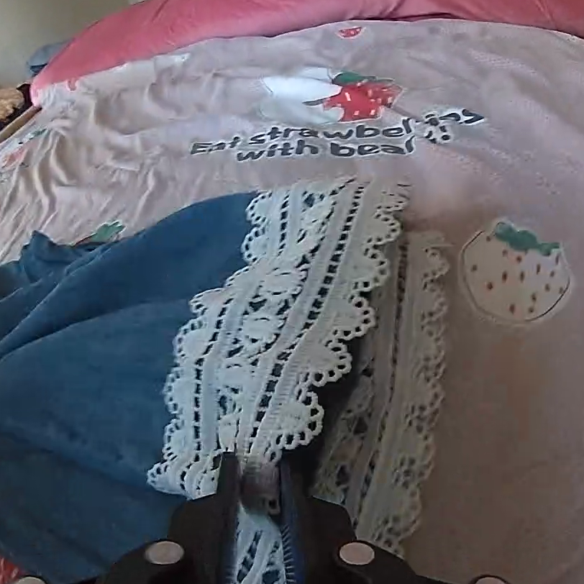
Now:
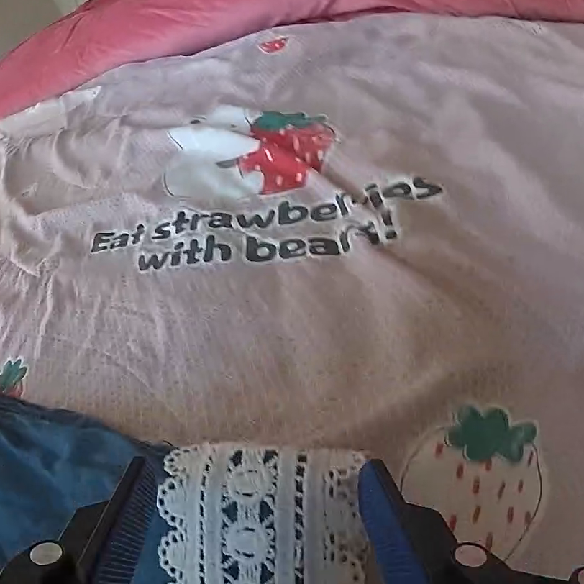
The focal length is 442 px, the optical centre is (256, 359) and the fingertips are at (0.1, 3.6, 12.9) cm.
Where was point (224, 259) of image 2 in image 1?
[313, 153]
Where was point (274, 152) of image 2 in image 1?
[352, 95]
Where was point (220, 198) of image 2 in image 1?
[307, 122]
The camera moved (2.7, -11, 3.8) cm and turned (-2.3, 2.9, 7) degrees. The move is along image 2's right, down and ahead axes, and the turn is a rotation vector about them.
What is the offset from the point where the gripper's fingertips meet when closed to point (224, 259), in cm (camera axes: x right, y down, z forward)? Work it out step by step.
Match in image 1: (313, 153)
Lens distortion: too large to triangulate
Depth: about 26.1 cm
Right of the camera = (x - centre x) * depth / focal length = (224 - 256) * 26.1 / 442 = -1.9 cm
Down from the camera = (y - centre y) * depth / focal length = (259 - 359) * 26.1 / 442 = -5.9 cm
From the fingertips = (right, down, depth) - fingertips = (-1.9, -5.9, 26.1) - (0.1, 3.6, 12.9) = (-2.0, -9.5, 13.2) cm
Between the fingers? no
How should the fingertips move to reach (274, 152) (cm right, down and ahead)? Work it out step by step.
Match in image 1: (352, 95)
Lens distortion: too large to triangulate
Depth: about 30.1 cm
Right of the camera: about 1.3 cm
Down from the camera: about -15.3 cm
From the fingertips = (right, down, depth) - fingertips = (1.3, -15.3, 30.1) - (0.1, 3.6, 12.9) = (1.2, -18.9, 17.2) cm
Between the fingers? no
